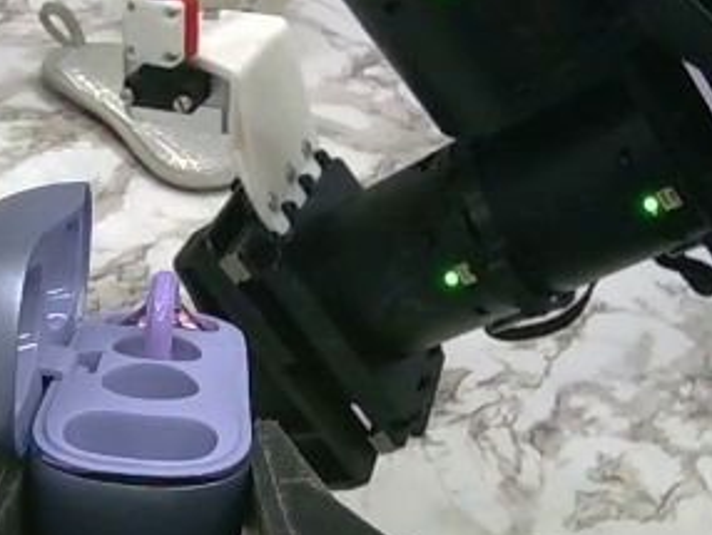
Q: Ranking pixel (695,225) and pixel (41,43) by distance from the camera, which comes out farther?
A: pixel (41,43)
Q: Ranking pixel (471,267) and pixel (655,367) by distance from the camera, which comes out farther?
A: pixel (655,367)
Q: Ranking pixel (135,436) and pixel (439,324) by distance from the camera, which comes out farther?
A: pixel (439,324)
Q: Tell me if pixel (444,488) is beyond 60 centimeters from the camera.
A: No.
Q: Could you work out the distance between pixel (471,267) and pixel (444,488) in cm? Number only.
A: 19.2
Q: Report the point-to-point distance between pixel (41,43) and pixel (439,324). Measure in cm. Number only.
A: 43.4
